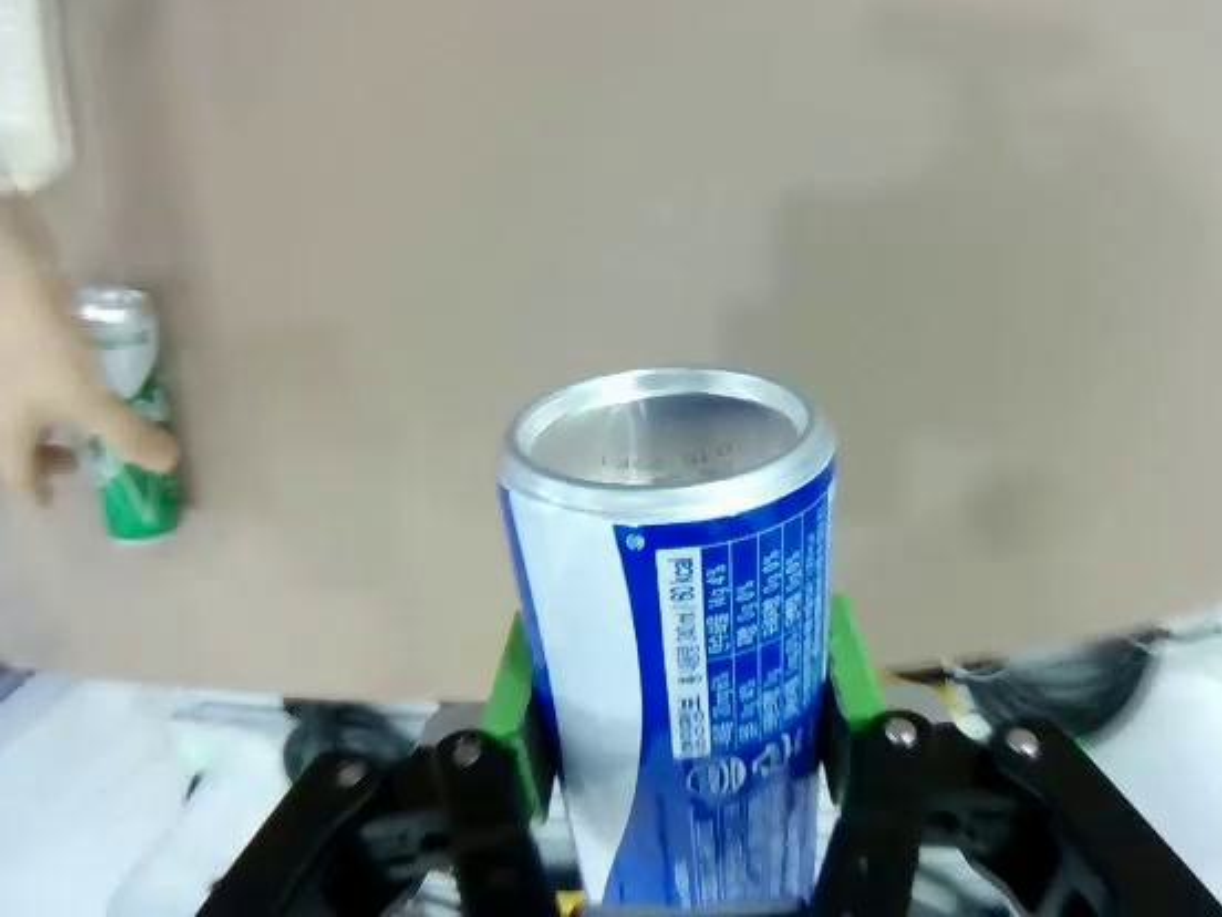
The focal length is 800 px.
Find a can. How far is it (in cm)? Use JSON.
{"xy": [667, 495], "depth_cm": 9.5}
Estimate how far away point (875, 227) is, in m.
0.310
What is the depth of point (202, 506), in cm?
40.5
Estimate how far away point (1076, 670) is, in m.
0.502
